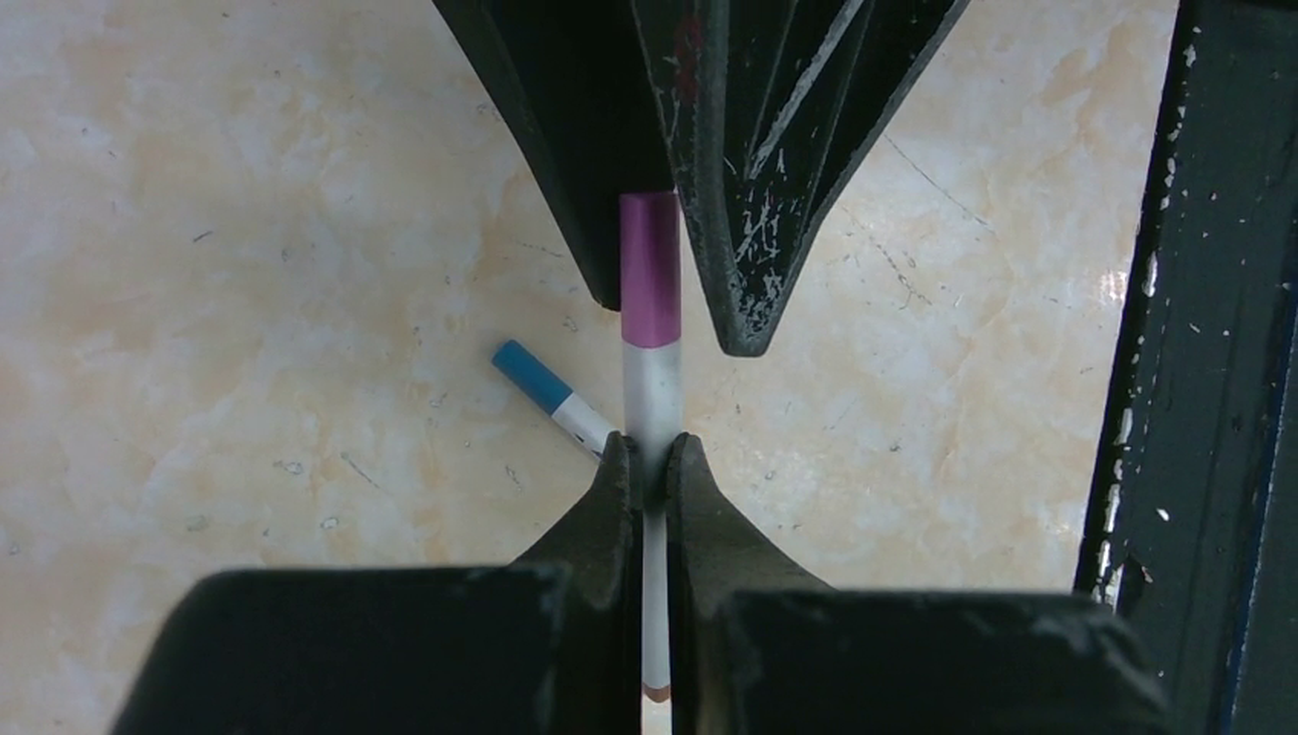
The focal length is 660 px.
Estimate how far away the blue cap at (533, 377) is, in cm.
24.4
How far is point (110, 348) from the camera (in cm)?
23.8
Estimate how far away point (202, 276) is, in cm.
24.2
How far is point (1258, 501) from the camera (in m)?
0.269
